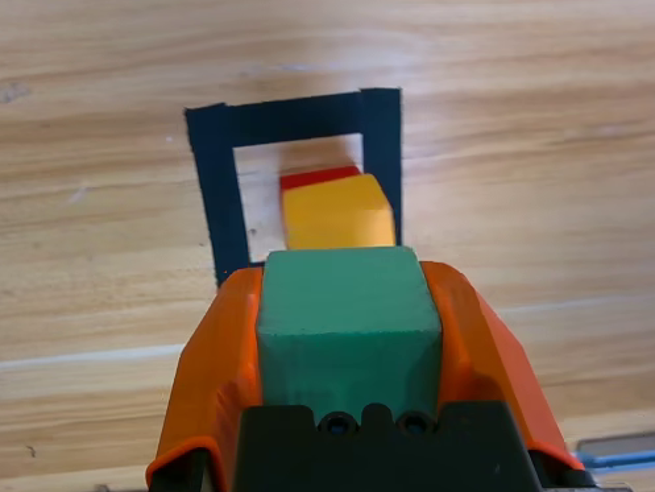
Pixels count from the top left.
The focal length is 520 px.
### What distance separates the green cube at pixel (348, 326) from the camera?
As far as I can tell, the green cube at pixel (348, 326) is 11.4 centimeters from the camera.

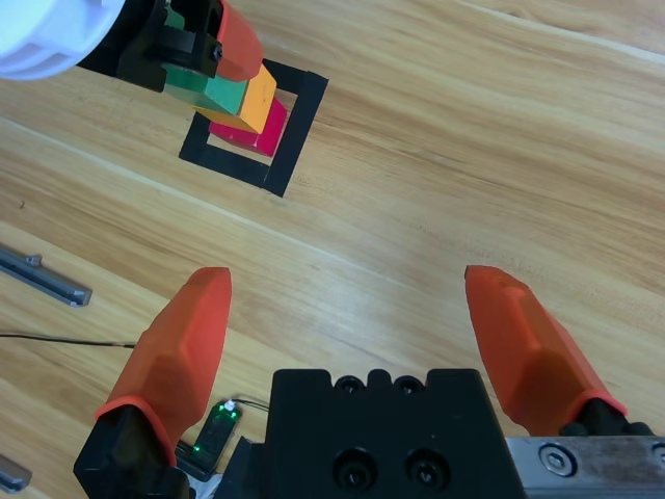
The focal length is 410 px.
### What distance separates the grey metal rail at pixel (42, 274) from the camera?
As far as I can tell, the grey metal rail at pixel (42, 274) is 36.7 centimeters from the camera.

